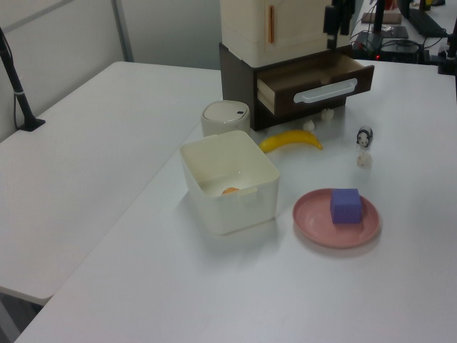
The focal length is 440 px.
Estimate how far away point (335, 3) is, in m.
0.975
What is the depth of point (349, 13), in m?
1.038
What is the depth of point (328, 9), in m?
0.961
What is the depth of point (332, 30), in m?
0.977
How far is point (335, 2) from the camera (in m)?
0.975
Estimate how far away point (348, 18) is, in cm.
106.3
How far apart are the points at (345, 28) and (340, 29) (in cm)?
1.2
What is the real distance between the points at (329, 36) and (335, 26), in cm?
2.4
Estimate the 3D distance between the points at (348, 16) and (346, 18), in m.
0.015
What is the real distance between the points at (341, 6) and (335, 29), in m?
0.052
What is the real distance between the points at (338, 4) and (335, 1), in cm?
1.1
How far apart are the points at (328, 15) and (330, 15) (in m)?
0.007
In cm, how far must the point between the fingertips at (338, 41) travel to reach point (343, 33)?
4.3
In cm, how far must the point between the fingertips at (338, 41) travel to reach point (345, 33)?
4.3
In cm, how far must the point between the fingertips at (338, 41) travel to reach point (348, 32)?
4.5
